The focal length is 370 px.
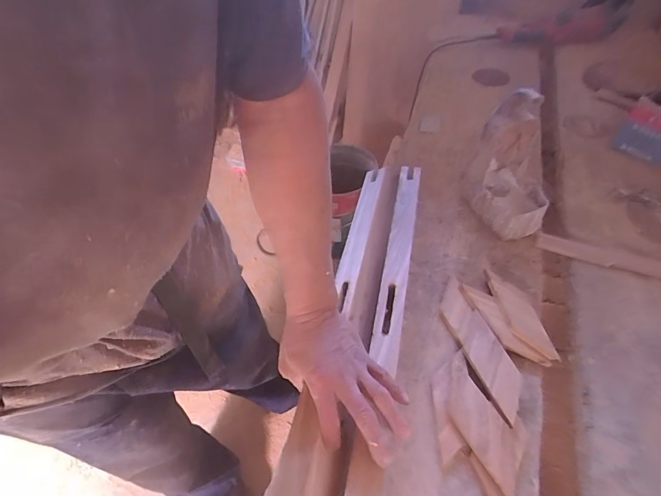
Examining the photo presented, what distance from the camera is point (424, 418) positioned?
49.4 centimetres

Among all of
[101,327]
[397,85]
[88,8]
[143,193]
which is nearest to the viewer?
[88,8]

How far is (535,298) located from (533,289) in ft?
0.056

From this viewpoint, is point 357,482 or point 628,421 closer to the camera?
point 357,482

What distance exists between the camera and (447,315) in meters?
0.595

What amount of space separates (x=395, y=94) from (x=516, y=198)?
1.354 m

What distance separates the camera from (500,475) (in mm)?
441

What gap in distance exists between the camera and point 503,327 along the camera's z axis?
0.576 m

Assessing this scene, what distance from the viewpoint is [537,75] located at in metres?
1.141

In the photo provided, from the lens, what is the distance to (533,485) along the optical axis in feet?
1.480

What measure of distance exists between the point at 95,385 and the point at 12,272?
313mm

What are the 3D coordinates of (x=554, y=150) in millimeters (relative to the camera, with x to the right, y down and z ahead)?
(605, -263, 1001)

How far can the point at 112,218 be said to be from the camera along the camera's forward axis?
0.763 feet

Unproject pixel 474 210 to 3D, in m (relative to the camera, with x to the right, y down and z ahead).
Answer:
(0.292, -0.077, 0.752)

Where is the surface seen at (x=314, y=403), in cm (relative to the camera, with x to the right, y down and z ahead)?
(-1.8, 16.9, 40.4)

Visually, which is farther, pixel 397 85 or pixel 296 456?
pixel 397 85

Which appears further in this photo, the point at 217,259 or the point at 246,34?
the point at 217,259

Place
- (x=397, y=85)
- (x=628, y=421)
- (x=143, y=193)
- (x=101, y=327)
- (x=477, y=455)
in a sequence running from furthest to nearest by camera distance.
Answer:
(x=397, y=85)
(x=628, y=421)
(x=477, y=455)
(x=101, y=327)
(x=143, y=193)

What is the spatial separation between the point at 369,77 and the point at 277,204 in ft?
5.866

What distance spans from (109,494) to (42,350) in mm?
1084

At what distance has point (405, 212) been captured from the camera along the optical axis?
66.4 centimetres

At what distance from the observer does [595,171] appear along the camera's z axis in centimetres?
86.3

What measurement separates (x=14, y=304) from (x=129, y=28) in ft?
0.547
